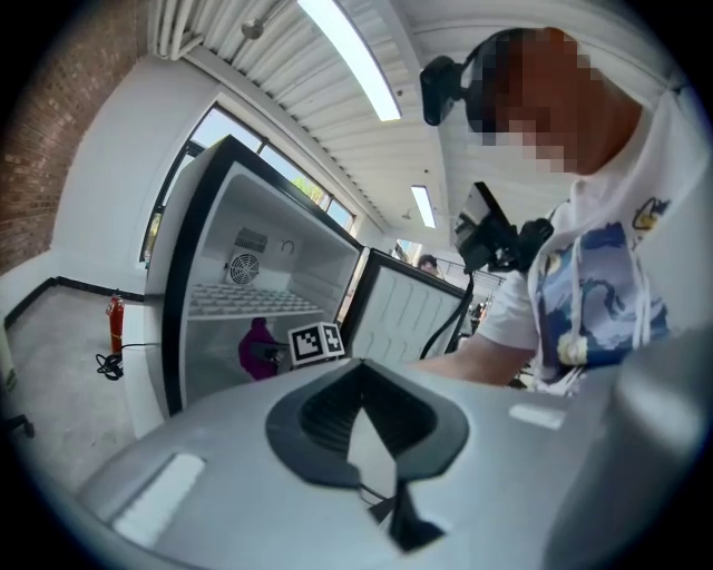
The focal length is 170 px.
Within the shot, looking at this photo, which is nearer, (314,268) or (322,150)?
(314,268)

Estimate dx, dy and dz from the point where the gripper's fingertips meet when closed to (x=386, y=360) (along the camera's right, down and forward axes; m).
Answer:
(0.076, 0.193, 0.372)

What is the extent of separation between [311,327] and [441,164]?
6.864ft

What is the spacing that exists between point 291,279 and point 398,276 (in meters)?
0.34

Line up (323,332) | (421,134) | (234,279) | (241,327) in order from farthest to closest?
(421,134) > (241,327) > (234,279) > (323,332)

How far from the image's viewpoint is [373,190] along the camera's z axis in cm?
312.1

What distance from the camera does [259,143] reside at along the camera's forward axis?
1.80 m

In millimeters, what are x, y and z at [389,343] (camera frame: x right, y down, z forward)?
(93, 191, 482)

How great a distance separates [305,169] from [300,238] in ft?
9.29

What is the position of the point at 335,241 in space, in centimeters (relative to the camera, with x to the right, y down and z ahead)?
(-5.0, -8.7, 36.3)

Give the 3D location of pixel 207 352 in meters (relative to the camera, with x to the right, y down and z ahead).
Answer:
(-0.388, 0.187, 0.327)

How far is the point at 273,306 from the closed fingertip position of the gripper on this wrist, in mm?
296

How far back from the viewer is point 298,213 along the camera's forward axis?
23.9 cm

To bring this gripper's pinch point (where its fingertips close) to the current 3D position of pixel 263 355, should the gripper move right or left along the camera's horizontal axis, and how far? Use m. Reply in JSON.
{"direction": "left", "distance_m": 0.198}

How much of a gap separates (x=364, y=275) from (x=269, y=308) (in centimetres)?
24.7

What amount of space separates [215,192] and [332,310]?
386 mm

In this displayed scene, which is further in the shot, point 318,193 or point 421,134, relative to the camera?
point 318,193

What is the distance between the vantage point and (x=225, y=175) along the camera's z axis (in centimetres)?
12.5

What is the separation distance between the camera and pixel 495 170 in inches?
55.27

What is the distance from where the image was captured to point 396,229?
4.17 m

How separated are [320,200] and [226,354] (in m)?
3.31

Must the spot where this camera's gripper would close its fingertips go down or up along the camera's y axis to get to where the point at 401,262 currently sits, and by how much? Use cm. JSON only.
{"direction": "up", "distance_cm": 10.4}

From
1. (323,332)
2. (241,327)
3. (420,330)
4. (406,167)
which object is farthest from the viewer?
(406,167)

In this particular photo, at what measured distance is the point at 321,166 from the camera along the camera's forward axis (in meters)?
2.49

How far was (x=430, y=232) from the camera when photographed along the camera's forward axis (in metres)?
3.77

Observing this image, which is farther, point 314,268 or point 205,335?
point 314,268

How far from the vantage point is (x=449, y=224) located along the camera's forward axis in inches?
112.67
